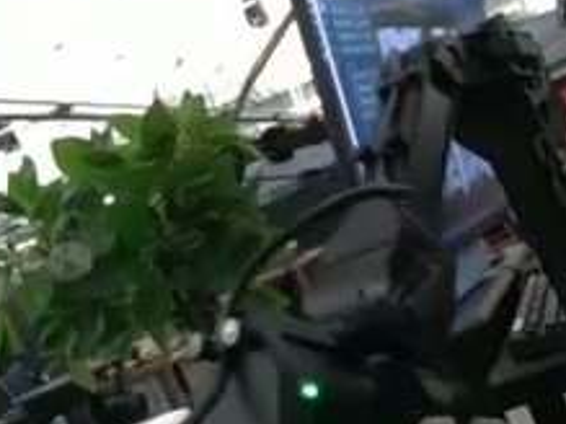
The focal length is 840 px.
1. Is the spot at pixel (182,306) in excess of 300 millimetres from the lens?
yes
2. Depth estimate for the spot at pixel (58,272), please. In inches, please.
I'd say 21.6 inches.
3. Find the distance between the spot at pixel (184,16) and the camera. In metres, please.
Somewhere near 4.960 metres.
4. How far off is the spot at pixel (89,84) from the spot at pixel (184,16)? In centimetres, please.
About 65.5 centimetres apart.
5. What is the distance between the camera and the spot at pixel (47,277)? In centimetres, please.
I'd say 55.6 centimetres.
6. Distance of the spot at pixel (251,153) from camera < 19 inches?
no
